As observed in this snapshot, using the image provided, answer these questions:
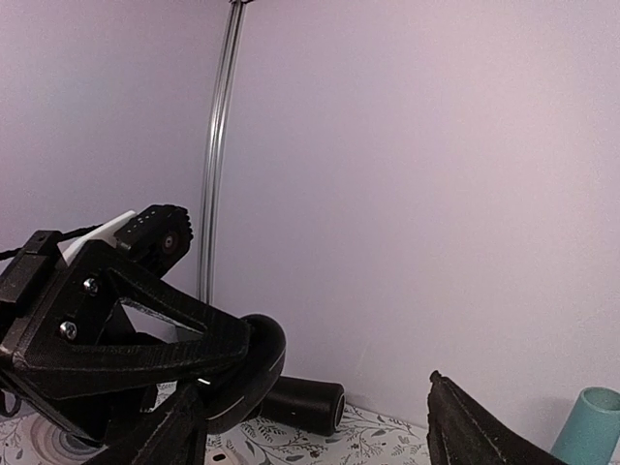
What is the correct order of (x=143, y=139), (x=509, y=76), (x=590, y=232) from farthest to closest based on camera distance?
1. (x=143, y=139)
2. (x=509, y=76)
3. (x=590, y=232)

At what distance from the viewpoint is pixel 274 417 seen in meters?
0.516

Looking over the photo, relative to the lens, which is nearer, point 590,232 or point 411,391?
point 590,232

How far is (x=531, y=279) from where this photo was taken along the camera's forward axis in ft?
1.455

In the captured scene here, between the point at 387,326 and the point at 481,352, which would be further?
the point at 387,326

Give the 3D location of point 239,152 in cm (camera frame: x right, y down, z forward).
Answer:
(-16.9, -18.5, 75.9)

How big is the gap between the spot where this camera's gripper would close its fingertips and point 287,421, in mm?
500

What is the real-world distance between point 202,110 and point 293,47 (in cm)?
26.5

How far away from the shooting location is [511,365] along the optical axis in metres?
0.456

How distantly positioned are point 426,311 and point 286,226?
331 millimetres

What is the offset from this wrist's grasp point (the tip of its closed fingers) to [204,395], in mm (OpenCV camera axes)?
(-38, 4, 6)

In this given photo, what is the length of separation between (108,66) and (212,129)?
31.0cm

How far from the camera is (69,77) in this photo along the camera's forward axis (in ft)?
1.479

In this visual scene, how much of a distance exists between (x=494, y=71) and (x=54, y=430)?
0.947m

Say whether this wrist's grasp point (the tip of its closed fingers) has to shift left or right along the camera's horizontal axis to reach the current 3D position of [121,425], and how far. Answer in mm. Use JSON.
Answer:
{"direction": "left", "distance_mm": 87}

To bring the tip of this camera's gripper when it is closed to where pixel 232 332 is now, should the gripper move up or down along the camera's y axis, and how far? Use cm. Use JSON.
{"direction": "up", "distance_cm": 1.8}

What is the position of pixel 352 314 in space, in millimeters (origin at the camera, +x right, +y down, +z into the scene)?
(78, 160, 615)

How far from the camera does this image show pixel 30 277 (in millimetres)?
91

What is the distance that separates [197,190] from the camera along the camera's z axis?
772mm

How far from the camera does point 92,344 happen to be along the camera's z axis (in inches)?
3.76

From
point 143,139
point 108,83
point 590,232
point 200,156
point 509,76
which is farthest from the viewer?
point 200,156

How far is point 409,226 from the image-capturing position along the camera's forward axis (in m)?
0.555

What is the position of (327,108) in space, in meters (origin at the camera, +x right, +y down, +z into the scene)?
(0.034, -0.243, 0.631)

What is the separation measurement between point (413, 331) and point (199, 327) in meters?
0.516

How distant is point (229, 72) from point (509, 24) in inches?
25.52

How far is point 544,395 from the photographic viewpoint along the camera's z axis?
1.371 ft

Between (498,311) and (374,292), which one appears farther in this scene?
(374,292)
